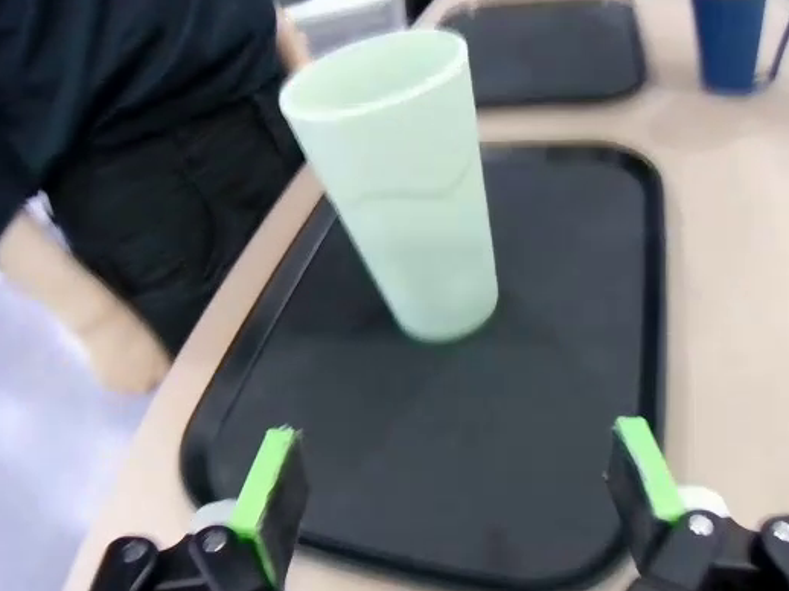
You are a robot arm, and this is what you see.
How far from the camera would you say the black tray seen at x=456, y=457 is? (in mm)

It's roughly 268 mm from the lens.

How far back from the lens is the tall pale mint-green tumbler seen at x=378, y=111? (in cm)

Estimated at 20.6 cm.

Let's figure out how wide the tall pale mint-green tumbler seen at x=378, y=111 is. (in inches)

Close to 2.9 in.

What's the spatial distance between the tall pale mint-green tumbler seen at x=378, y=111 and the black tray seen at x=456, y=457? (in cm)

Roughly 16.9 cm in a straight line.

